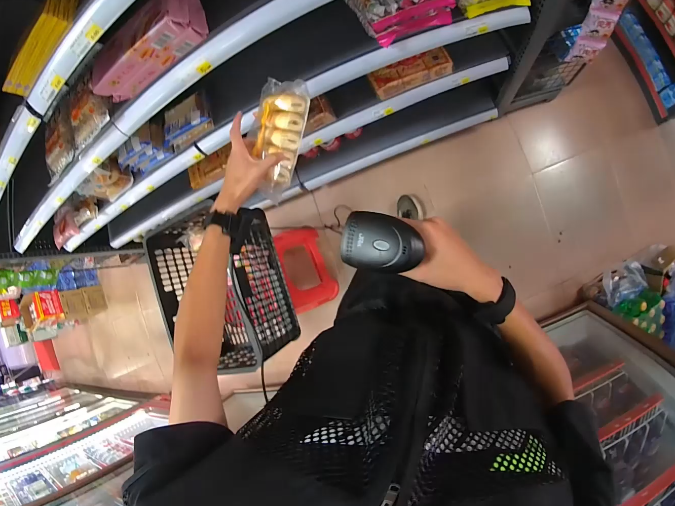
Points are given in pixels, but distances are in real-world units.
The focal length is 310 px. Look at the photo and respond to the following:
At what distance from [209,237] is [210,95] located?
43.1 cm

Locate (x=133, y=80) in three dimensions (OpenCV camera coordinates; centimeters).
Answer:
(-32.9, -29.0, 37.8)

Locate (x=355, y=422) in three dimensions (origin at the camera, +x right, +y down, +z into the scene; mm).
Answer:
(21, 145, 239)

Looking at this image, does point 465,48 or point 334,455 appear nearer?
point 334,455

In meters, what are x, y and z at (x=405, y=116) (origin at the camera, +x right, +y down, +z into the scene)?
(0.295, -0.545, 1.167)

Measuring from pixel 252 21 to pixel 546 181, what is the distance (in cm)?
142.2

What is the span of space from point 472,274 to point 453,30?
1.769 ft

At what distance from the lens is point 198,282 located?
0.40m

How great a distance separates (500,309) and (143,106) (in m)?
0.64

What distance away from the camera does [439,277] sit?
1.110 feet

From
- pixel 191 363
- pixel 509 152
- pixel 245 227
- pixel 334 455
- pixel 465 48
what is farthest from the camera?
pixel 509 152

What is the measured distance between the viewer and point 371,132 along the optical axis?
3.979ft

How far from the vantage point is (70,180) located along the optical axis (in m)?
0.56

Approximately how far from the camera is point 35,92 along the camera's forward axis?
0.26 m

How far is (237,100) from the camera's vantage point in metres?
0.65

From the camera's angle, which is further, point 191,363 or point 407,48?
point 407,48

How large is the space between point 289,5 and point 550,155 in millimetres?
1400

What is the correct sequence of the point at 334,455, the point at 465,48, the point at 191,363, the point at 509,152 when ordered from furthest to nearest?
the point at 509,152, the point at 465,48, the point at 191,363, the point at 334,455

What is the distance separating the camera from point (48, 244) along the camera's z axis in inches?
37.07

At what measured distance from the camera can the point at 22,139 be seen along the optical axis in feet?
1.04

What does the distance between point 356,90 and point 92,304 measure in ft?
8.45

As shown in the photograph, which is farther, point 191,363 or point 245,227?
point 245,227

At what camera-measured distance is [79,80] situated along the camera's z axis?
43.2cm
